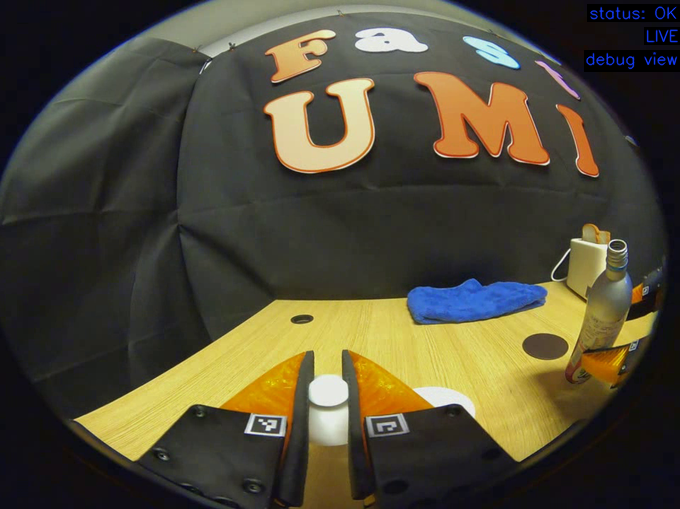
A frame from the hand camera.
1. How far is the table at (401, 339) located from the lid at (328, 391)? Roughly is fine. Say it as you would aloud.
thirty-four centimetres
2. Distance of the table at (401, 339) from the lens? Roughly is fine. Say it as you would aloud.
thirty-nine centimetres
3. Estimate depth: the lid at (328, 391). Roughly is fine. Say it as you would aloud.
nine centimetres
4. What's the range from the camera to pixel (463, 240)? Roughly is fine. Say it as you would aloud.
fifty-two centimetres
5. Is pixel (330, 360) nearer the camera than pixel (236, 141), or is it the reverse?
pixel (330, 360)
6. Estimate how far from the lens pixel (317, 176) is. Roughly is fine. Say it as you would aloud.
fifty-five centimetres
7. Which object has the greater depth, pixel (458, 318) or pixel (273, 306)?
pixel (273, 306)
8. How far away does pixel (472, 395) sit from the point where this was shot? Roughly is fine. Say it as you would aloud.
twenty centimetres
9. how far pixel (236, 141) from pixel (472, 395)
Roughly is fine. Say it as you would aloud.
eighty-four centimetres
